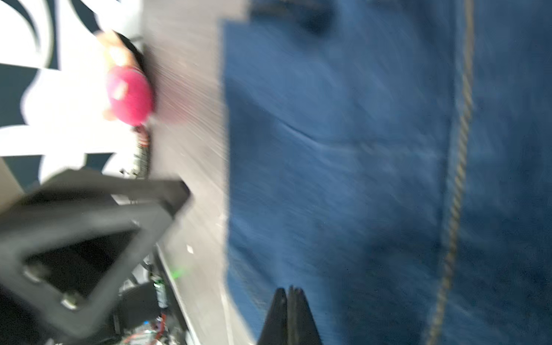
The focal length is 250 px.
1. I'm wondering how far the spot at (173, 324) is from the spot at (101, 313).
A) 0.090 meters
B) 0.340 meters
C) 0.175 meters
B
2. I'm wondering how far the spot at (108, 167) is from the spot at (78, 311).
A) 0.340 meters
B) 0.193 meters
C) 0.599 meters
C
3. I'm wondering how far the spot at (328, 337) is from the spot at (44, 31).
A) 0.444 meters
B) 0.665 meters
B
